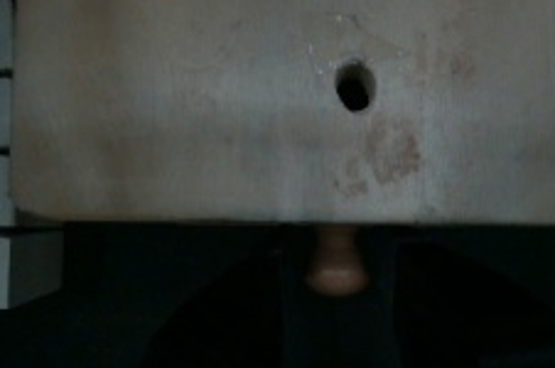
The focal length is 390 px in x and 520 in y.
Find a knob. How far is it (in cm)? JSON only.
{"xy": [327, 261], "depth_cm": 12.9}
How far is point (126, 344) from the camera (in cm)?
18.3
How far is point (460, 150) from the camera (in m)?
0.09
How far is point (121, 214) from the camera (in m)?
0.08
